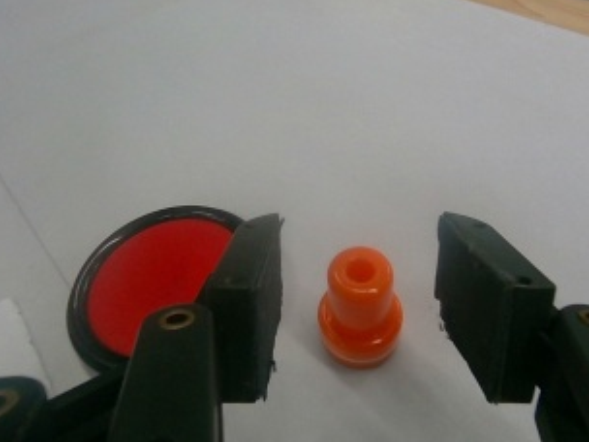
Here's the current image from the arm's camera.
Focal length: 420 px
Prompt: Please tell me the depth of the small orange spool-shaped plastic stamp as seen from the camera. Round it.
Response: 11 cm.

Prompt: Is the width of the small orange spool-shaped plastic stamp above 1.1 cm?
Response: Yep.

